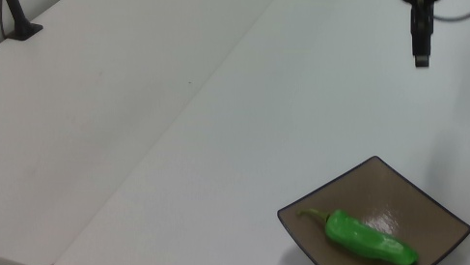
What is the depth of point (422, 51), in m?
0.902
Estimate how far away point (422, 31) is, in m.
0.878
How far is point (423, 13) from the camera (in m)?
0.892
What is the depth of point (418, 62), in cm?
93.8
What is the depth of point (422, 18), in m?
0.887
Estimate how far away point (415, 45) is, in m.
0.895
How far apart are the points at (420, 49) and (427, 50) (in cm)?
1.3
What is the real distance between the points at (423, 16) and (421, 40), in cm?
3.6
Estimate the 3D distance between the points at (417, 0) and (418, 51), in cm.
7.9
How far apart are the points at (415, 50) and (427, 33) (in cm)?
3.6
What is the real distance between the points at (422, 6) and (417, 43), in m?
0.055
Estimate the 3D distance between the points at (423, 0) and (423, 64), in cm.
11.4
